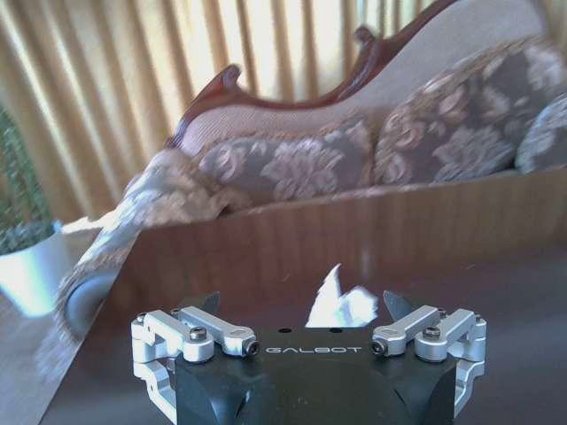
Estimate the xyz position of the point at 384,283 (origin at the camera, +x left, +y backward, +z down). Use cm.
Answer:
(-8.4, -29.1, 5.6)

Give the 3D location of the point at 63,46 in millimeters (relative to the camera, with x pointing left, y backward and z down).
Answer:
(1107, -1738, -857)

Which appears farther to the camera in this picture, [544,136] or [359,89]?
[359,89]

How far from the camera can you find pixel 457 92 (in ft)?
4.217

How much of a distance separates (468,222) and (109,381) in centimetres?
34.8

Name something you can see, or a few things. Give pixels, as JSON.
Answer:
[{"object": "white crumpled scrap", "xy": [341, 300]}]

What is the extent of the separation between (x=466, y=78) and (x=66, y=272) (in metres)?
1.866

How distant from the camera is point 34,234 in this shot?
1.522 metres

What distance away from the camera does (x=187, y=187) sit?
1189mm

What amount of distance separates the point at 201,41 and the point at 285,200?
107.4 cm

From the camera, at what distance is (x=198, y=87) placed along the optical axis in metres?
1.924

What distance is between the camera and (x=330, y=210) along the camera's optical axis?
1.341 ft

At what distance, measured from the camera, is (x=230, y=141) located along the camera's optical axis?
1.297m

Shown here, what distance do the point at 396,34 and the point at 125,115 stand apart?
1.464 metres

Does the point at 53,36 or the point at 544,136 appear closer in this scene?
the point at 544,136

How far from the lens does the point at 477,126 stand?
1297 mm

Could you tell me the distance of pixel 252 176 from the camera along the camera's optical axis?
1.292 meters

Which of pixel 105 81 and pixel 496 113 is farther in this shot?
pixel 105 81
